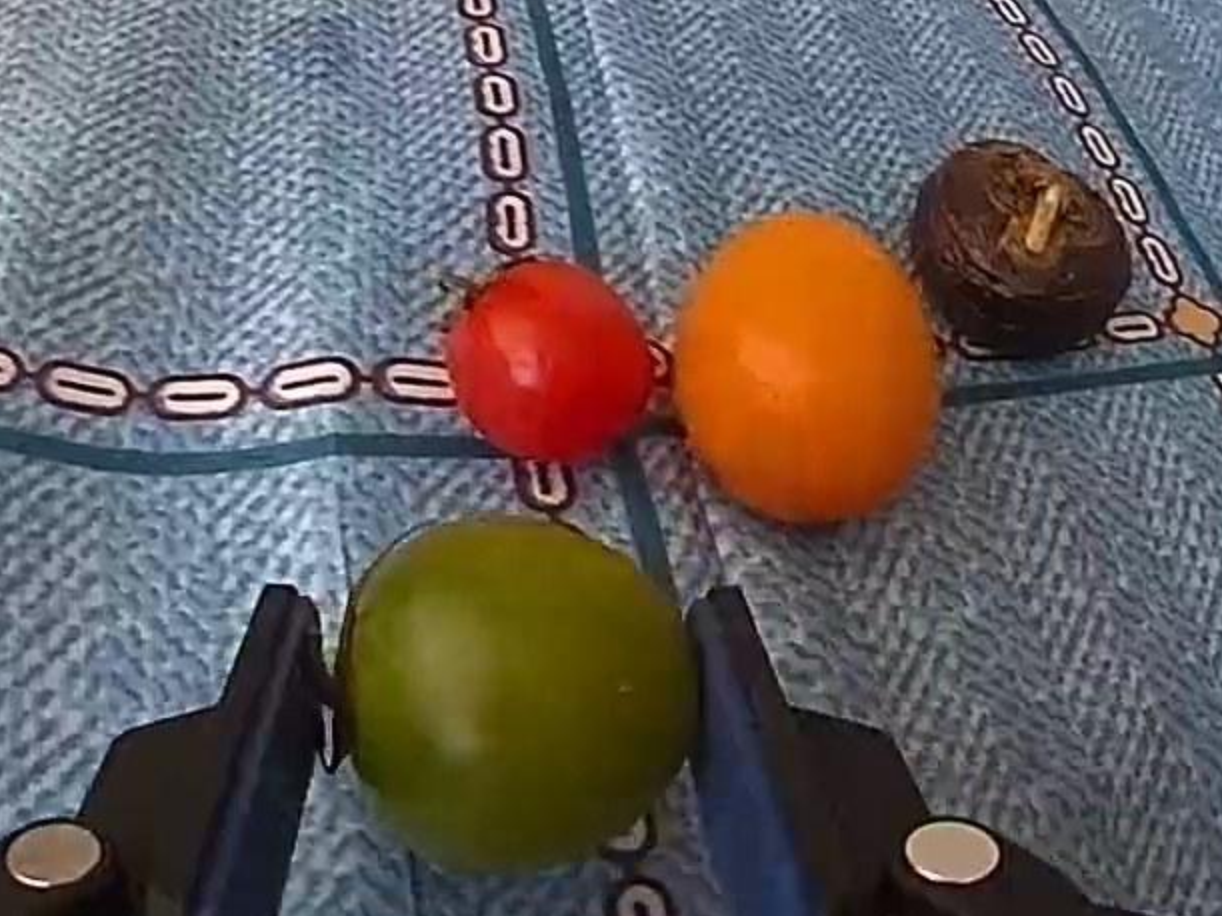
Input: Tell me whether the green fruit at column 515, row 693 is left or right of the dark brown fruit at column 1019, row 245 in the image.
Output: Left.
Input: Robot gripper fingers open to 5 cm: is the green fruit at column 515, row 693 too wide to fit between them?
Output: Nope.
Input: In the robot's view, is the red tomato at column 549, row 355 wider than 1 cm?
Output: Yep.
